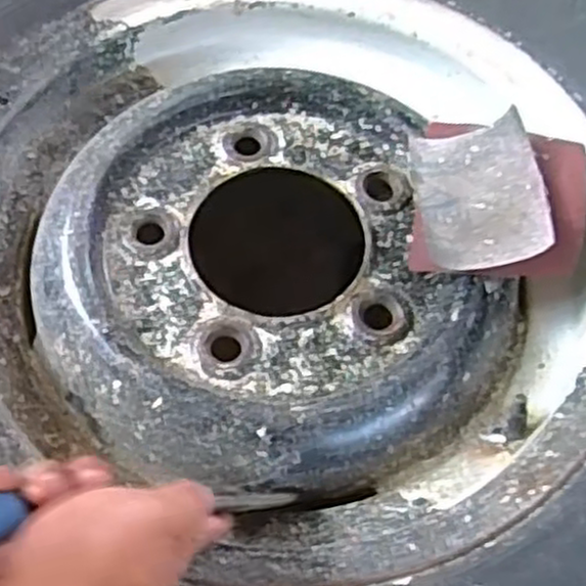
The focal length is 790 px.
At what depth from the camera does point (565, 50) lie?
55.7cm

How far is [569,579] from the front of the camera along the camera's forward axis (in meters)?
0.370

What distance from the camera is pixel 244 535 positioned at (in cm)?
43.5

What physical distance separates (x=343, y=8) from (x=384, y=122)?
4.18 inches

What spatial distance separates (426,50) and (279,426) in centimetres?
31.7

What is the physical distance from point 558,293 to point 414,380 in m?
0.130

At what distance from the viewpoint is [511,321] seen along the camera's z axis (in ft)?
1.661

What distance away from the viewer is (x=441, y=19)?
0.590 metres

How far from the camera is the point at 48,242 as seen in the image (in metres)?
0.494

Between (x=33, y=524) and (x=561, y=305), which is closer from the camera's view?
(x=33, y=524)

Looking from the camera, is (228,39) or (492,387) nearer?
(492,387)

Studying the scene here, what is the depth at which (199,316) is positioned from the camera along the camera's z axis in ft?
1.584

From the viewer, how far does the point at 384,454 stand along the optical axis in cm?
44.9

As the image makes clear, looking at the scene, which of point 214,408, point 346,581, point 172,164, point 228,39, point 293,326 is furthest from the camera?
point 228,39

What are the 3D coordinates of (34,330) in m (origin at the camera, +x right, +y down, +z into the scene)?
(-0.168, 0.025, 0.506)

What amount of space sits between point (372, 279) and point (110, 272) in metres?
0.166

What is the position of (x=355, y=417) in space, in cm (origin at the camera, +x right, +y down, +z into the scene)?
(3.5, 7.0, 44.0)

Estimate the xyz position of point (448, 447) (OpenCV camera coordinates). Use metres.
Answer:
(0.094, 0.093, 0.474)

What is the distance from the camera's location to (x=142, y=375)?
0.444 meters

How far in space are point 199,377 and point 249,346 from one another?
35mm

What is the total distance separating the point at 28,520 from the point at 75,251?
220 mm

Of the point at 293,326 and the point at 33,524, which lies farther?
the point at 293,326

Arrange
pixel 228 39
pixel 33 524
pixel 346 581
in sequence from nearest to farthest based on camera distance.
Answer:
1. pixel 33 524
2. pixel 346 581
3. pixel 228 39
